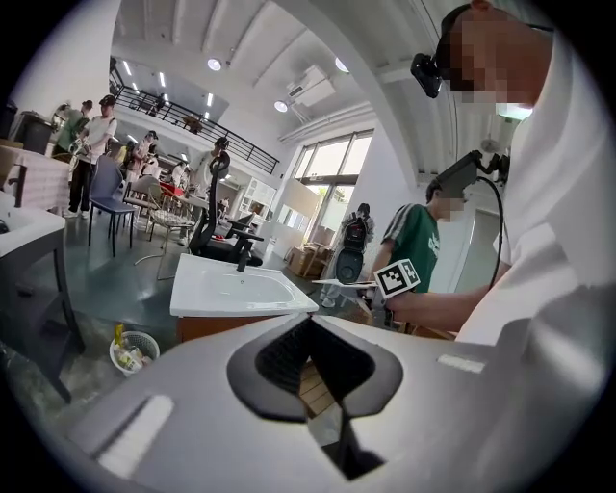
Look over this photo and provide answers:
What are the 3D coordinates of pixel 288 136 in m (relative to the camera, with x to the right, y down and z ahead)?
(-0.828, -4.766, 5.463)

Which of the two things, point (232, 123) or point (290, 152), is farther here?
point (290, 152)

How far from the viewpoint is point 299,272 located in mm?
2766

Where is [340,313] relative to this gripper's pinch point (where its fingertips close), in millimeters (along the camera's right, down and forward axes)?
(450, 896, 1774)

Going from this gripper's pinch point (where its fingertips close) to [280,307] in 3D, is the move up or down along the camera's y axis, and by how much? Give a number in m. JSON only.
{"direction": "down", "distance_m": 0.202}

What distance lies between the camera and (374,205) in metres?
2.760

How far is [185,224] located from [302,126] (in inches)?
226.30

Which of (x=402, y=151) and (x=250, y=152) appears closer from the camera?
(x=402, y=151)

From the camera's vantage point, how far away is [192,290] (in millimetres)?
405

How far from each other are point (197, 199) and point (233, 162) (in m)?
4.872

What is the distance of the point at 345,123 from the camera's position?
3.849m

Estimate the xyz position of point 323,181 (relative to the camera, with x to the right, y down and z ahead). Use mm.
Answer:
(518, -1988, 4303)

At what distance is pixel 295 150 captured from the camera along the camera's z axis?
18.141 feet

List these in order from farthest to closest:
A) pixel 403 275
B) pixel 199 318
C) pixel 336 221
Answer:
pixel 336 221, pixel 199 318, pixel 403 275

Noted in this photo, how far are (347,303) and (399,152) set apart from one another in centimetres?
247.6

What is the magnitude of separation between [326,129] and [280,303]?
5860 millimetres

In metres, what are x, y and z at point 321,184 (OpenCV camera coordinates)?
(0.463, -1.920, 4.374)

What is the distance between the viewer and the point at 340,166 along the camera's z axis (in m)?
4.010

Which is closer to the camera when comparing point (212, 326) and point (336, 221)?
point (212, 326)

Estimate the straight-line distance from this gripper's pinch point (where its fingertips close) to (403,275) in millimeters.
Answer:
257

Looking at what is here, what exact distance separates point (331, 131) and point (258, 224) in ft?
13.752

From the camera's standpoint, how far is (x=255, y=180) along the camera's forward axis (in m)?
4.350

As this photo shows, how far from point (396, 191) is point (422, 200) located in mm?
546

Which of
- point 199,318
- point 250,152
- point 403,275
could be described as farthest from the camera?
point 250,152

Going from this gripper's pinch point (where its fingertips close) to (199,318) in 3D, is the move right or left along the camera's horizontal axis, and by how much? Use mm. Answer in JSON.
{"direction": "left", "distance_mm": 322}

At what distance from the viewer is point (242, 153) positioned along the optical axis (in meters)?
5.087

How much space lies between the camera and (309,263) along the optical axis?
2.826m
